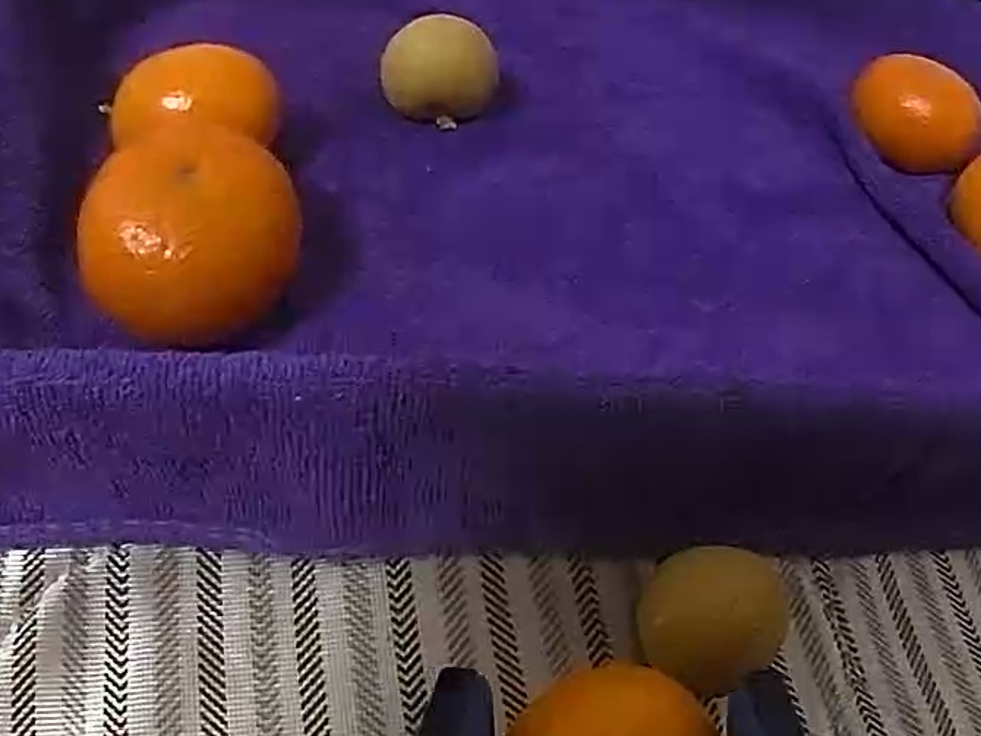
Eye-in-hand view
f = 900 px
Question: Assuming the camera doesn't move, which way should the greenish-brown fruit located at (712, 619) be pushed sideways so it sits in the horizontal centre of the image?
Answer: left

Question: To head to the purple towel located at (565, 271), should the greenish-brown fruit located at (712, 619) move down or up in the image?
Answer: up

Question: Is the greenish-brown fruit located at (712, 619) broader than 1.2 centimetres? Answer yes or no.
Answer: yes

